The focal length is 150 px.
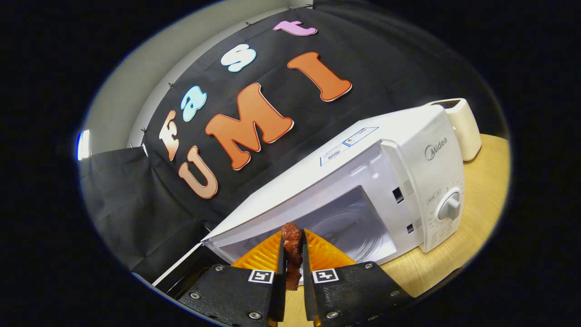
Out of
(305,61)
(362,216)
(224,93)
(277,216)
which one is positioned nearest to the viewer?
(277,216)

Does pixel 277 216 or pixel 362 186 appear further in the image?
pixel 277 216

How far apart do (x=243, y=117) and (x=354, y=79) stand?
51.6cm

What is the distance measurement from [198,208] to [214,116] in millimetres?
662

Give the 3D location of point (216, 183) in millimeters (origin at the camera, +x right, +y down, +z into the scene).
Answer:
(-401, 97, 690)

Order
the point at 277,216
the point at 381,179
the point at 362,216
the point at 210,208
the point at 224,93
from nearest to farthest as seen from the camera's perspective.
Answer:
the point at 381,179 < the point at 277,216 < the point at 362,216 < the point at 224,93 < the point at 210,208

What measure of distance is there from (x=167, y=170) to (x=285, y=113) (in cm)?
93.6

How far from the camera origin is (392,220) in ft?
0.463

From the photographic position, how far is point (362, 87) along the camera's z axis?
471mm

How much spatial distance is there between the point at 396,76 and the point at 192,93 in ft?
3.572

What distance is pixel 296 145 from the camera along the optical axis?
1.885 feet

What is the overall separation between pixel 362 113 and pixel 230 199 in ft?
2.529

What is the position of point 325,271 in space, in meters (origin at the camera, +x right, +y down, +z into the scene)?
(0.019, 0.067, 0.060)

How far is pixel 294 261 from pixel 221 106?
2.367 ft

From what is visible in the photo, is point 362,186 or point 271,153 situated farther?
point 271,153

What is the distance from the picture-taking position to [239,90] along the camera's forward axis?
54.9 centimetres

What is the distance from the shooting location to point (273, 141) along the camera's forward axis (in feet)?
1.916

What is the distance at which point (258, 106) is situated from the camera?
1.816 ft

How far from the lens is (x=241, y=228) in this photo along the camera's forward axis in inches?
6.97

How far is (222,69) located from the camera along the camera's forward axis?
1.749 ft

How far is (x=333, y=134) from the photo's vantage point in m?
0.541

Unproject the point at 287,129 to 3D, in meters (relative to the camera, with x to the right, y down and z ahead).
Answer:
(-0.019, -0.171, 0.562)
